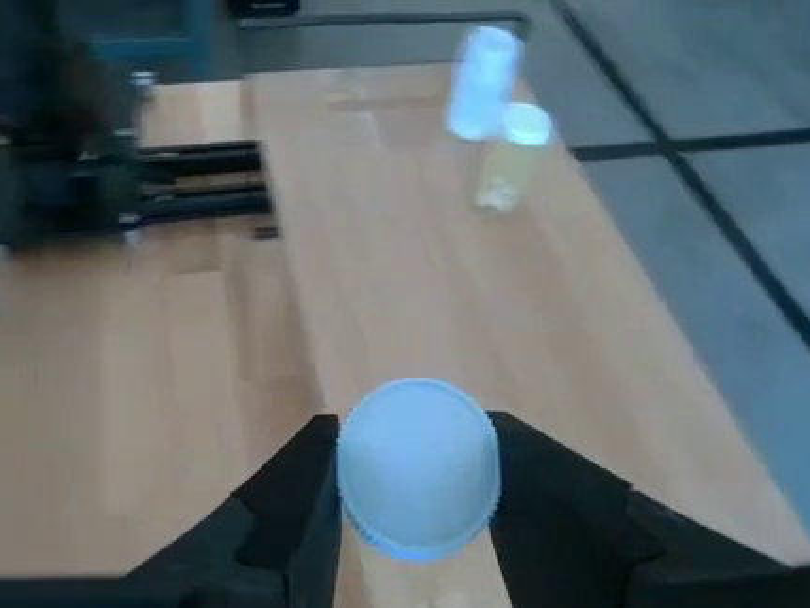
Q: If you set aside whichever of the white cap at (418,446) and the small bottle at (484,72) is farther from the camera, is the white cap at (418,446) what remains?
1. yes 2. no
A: 1
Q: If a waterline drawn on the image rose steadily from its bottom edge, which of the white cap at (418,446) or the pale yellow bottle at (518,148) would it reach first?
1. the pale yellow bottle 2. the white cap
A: 2
